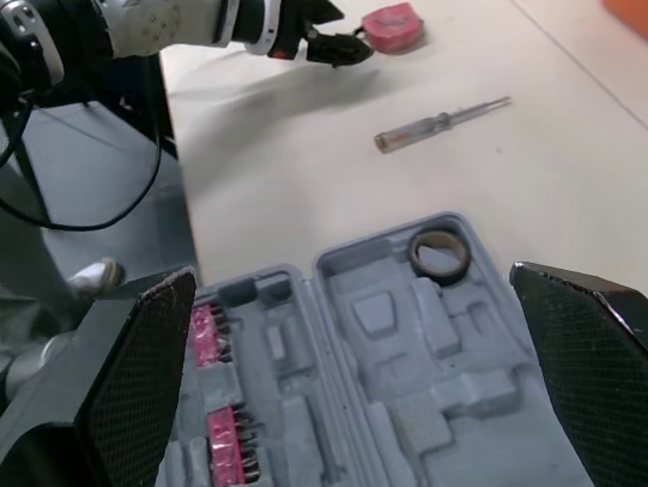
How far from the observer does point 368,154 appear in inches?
16.64

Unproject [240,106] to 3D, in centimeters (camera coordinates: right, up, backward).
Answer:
(-8.6, 14.0, -47.8)

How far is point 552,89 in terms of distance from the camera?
443mm

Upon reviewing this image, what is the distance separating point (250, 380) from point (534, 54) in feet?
1.36

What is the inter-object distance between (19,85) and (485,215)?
1.110 ft

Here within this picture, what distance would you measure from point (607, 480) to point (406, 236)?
0.938 feet

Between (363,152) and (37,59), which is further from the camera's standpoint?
(363,152)

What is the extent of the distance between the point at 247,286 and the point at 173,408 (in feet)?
0.87

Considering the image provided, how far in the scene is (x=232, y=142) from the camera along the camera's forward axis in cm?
45.1

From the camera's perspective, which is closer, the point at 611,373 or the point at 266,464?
the point at 611,373

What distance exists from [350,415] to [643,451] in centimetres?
23.4

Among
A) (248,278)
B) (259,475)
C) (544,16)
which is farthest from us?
(544,16)

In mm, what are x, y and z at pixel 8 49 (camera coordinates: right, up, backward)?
(-203, 125, -297)

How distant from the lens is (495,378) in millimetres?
293

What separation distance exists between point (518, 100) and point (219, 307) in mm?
328

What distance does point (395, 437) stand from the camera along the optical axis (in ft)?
0.91

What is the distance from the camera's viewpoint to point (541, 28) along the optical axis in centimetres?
49.5

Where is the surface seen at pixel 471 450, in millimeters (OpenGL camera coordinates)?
(87, -122, -281)

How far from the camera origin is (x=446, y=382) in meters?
0.30

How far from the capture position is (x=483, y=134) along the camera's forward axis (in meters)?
0.42

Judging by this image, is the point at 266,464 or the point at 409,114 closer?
the point at 266,464

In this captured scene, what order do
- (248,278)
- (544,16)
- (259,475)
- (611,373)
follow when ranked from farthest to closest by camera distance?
(544,16) > (248,278) > (259,475) > (611,373)

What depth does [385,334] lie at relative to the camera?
0.32m
